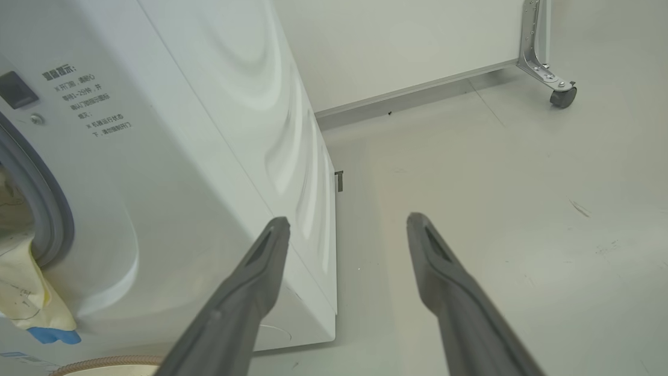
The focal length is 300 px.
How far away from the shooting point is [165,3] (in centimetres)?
21.3

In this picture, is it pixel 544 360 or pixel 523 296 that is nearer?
pixel 544 360

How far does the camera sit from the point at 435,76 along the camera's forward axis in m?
0.751

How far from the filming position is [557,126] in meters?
0.621

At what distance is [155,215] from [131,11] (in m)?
0.148

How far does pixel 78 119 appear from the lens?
0.619 ft

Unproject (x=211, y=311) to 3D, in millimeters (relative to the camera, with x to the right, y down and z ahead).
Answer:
(-28, 28, 68)

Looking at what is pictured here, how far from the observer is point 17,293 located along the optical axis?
1.011 ft

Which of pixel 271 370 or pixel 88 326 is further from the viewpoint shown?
pixel 271 370

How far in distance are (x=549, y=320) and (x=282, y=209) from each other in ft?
1.262

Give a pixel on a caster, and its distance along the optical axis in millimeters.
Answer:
[562,95], 645 millimeters

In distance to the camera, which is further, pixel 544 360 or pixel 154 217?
pixel 544 360

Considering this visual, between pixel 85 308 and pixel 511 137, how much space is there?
797 millimetres

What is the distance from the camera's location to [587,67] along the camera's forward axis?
72.4cm

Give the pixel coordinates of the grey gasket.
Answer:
(55, 220)

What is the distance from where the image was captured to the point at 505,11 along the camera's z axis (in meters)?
0.657

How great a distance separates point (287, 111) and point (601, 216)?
53.3 centimetres

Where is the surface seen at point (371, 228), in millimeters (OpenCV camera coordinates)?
(73, 81, 583)

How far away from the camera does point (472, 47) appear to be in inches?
27.86
